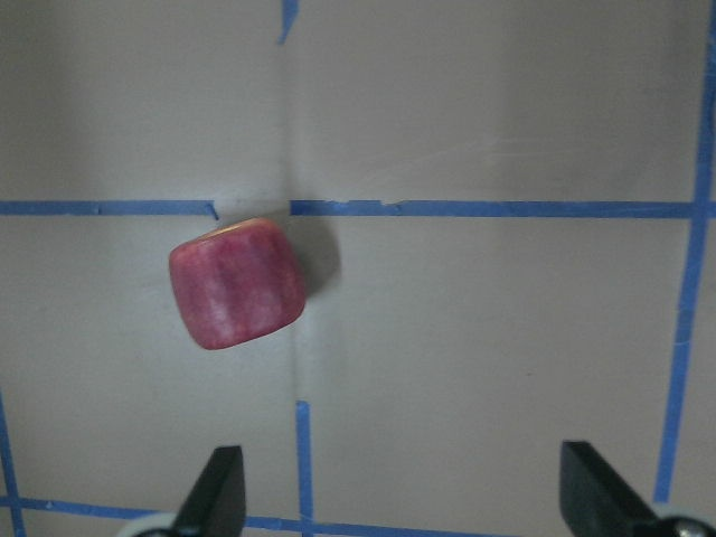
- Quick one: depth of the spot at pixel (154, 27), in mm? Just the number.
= 320
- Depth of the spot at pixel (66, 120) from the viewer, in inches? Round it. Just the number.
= 13
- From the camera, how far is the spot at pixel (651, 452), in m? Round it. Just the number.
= 0.35
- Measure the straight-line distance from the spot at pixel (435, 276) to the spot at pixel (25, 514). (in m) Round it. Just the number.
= 0.38
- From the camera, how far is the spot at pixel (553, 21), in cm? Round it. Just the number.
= 29
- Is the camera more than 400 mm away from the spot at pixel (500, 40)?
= no
